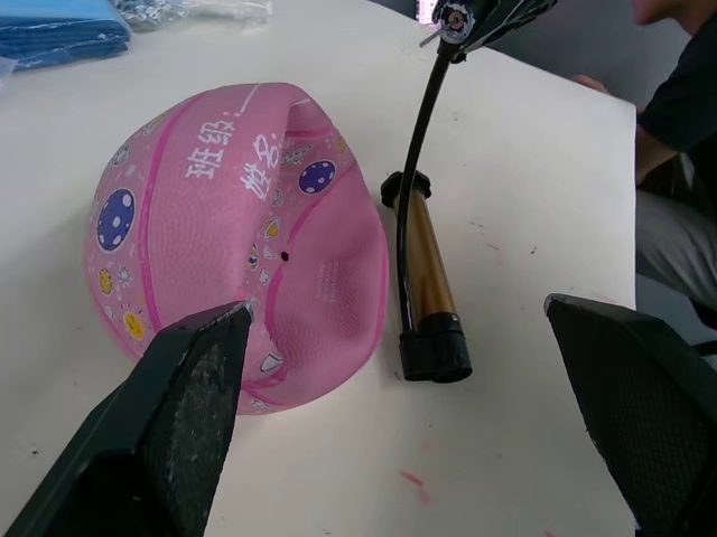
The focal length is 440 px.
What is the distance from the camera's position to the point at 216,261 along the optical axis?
0.148 metres

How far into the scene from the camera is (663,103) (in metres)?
0.771

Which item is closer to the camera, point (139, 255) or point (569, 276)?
point (139, 255)

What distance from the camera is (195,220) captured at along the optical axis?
154mm

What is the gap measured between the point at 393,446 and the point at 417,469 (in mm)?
18

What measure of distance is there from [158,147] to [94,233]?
4.6 cm

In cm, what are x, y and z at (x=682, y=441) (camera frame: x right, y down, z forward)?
(4.6, 2.5, 6.1)

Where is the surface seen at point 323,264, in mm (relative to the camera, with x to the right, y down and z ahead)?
(-21, -1, 257)

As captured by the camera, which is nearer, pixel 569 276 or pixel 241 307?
pixel 241 307

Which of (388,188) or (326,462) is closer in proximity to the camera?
(326,462)

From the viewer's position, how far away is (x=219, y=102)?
0.186m

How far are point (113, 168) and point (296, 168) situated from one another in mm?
99

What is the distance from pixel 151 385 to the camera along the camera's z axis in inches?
2.47

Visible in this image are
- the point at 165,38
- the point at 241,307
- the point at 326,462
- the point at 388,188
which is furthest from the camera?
the point at 165,38

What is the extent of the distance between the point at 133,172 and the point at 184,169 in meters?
0.023

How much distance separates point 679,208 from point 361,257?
866 mm

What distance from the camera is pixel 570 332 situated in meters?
0.095

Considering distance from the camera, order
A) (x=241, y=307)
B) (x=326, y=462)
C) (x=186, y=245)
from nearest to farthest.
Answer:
1. (x=241, y=307)
2. (x=186, y=245)
3. (x=326, y=462)

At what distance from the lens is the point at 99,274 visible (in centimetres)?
17.5

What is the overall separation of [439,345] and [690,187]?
86.2cm

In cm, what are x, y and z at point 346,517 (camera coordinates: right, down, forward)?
(-0.6, 13.4, 23.1)

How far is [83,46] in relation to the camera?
17.23 inches

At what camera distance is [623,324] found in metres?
0.076
